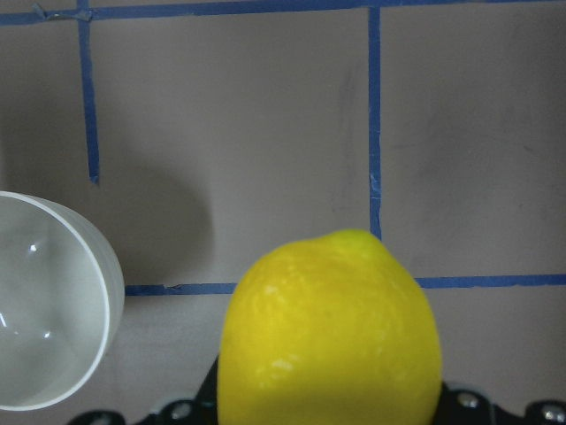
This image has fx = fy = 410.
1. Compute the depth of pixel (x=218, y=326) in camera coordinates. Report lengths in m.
0.372
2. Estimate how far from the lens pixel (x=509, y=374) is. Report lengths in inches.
14.6
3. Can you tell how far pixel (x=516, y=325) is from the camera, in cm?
36.6
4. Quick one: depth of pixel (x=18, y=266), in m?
0.351
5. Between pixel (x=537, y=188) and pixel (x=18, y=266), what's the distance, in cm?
45.3
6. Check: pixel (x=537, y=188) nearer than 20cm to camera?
no
